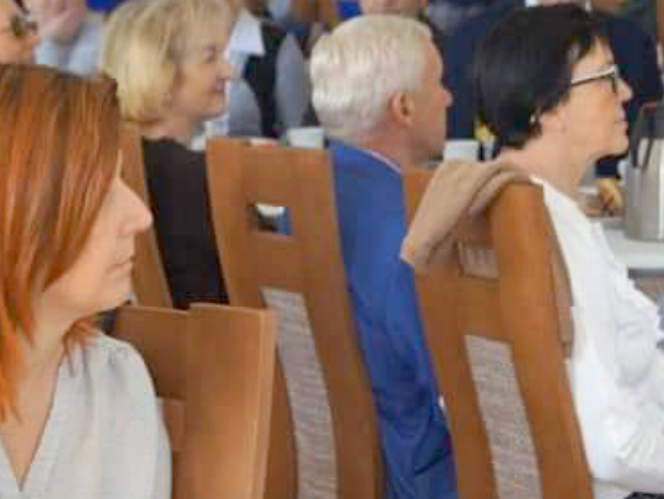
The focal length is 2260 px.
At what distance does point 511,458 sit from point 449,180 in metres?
0.42

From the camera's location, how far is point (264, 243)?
3408mm

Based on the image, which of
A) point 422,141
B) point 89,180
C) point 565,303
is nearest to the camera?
point 89,180

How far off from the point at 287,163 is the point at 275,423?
450 millimetres

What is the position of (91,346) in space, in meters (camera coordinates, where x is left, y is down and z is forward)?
(0.22, 0.09, 2.10)

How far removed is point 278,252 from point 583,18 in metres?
0.57

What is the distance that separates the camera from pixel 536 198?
2790 mm

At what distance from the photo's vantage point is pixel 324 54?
382 centimetres

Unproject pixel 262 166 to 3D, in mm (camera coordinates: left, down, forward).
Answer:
(103, -122, 3353)

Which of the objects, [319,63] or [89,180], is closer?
[89,180]

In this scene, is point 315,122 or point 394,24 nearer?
point 394,24

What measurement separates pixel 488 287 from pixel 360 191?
49 cm

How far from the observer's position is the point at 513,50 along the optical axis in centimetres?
335

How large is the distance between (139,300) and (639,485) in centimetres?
125

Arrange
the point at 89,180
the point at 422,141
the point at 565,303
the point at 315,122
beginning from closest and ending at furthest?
1. the point at 89,180
2. the point at 565,303
3. the point at 422,141
4. the point at 315,122

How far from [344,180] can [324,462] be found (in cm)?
44

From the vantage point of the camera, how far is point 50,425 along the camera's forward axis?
79.8 inches

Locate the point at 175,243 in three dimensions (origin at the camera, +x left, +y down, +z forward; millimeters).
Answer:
(268, -11, 3874)

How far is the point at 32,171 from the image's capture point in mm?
1940

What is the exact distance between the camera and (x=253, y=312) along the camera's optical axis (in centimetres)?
209

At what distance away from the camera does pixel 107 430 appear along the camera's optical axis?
2.05 meters

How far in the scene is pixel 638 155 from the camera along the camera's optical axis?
3893mm

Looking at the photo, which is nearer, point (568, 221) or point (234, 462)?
point (234, 462)
